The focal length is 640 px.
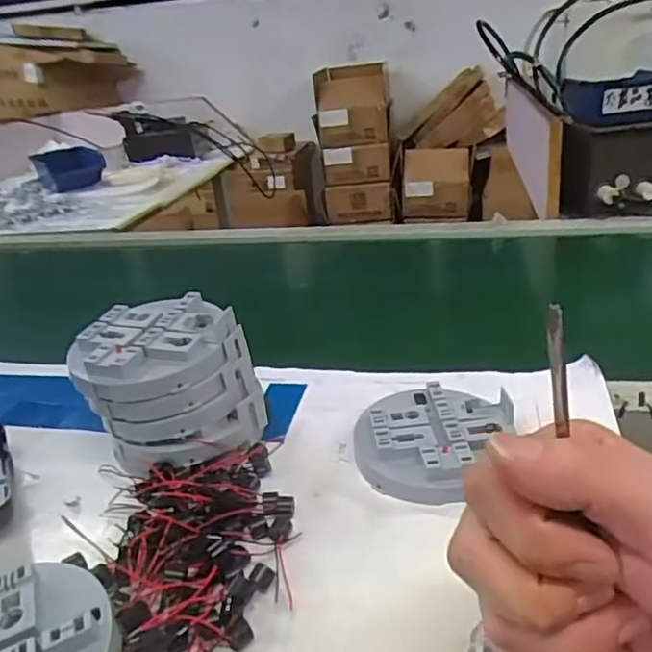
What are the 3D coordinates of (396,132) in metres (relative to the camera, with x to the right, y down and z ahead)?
(0.292, -0.800, 2.626)

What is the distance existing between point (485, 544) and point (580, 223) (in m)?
0.736

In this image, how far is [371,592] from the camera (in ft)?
1.058

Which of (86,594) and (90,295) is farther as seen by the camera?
(90,295)

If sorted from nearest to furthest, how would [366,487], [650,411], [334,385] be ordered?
[366,487], [650,411], [334,385]

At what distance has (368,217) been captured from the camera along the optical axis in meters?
2.572

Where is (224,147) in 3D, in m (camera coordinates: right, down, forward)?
(-0.258, -0.453, 1.615)

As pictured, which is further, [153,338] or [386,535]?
[153,338]

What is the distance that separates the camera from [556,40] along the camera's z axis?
4.007ft

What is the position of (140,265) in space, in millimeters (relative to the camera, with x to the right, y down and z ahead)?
(-292, -95, 1002)

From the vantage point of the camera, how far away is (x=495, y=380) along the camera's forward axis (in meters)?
0.494

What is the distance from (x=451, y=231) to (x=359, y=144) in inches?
67.42

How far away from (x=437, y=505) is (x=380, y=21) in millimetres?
2648

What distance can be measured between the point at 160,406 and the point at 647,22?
1178 mm

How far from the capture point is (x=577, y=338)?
1084mm

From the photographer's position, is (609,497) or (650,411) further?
(650,411)

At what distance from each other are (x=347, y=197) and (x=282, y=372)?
6.900 ft

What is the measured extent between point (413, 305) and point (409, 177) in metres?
1.473

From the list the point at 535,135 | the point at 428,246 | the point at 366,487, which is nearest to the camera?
the point at 366,487

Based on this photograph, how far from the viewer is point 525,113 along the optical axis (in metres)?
1.399

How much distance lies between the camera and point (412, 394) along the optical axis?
1.486ft

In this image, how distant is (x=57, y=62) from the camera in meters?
2.386

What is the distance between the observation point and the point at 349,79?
251.1 cm
